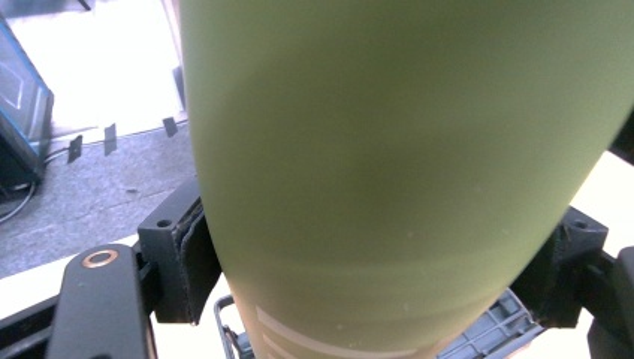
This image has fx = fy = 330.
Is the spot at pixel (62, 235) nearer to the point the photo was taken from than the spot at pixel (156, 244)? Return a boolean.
False
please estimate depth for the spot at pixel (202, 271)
It's 7.9 centimeters away.
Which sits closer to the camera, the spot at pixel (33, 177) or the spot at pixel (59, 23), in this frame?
The spot at pixel (33, 177) is nearer the lens.
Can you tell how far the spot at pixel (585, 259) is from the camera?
The camera is 7.0 centimeters from the spot at pixel (585, 259).
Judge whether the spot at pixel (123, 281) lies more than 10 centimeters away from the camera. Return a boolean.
False
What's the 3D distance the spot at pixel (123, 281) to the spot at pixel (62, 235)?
It comes to 132.9 centimeters.
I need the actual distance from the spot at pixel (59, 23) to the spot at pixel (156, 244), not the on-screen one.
About 253.0 centimeters apart.
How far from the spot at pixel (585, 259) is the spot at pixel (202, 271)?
I'd say 8.7 centimeters.
